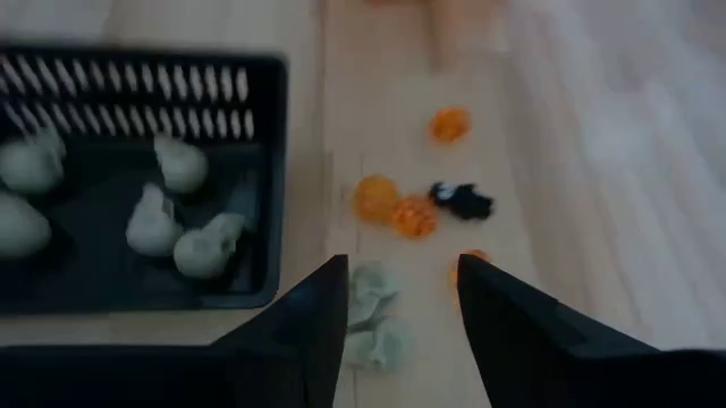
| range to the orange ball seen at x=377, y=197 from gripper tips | 0.081 metres |
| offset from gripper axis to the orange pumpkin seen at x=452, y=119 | right: 0.039 metres and up: 0.027 metres |
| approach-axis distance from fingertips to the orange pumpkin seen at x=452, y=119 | 0.125 metres |
